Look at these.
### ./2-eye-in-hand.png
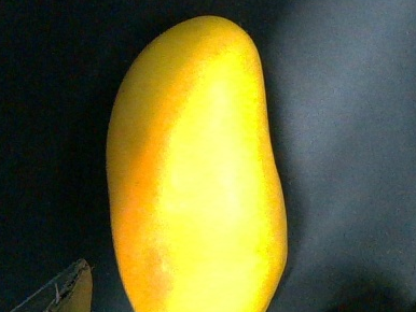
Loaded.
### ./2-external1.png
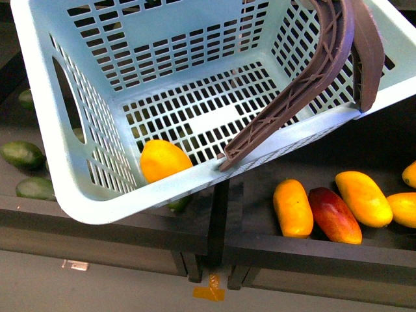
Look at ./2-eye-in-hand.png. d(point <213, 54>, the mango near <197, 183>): 42 mm
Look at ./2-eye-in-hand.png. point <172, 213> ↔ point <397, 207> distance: 90 mm
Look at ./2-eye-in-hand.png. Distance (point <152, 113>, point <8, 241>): 114 mm
